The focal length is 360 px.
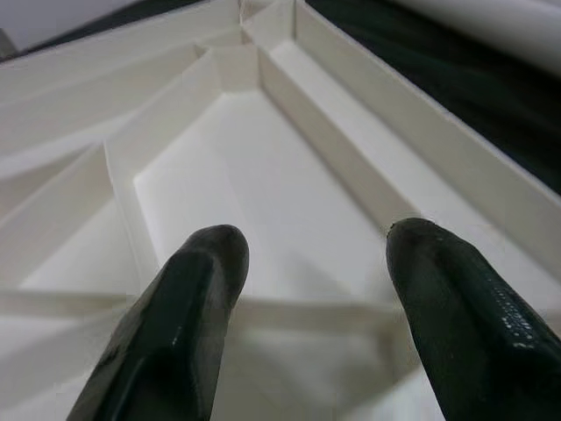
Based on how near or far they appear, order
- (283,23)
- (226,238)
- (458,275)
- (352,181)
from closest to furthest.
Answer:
(458,275) < (226,238) < (352,181) < (283,23)

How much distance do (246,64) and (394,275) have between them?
7.20 inches

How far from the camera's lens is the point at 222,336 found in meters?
0.081

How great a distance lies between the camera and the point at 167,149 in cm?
21.1

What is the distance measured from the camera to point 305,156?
20.1 centimetres

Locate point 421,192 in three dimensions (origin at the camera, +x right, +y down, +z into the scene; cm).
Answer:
(6.4, -0.8, 16.8)

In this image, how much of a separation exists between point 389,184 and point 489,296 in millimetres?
97

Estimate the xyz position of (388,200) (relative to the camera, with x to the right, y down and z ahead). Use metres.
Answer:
(0.046, -0.004, 0.158)

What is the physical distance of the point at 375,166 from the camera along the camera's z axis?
0.163 meters

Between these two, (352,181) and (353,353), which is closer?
(353,353)

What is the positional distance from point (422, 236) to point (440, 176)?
10.1 centimetres

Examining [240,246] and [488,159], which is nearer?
[240,246]

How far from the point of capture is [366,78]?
21.3 cm

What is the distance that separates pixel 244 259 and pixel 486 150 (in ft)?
0.380

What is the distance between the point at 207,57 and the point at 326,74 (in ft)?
0.250

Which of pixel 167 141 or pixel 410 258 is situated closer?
pixel 410 258

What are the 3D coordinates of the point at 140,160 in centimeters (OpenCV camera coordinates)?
(-7.8, -2.6, 19.6)

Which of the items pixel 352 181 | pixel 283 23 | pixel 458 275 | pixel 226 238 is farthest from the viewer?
pixel 283 23

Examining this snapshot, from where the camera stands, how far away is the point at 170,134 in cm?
21.2

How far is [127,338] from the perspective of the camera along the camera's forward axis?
0.059m

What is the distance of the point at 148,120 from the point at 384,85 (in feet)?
0.433

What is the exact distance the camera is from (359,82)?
220 mm

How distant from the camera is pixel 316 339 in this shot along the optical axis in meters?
0.130
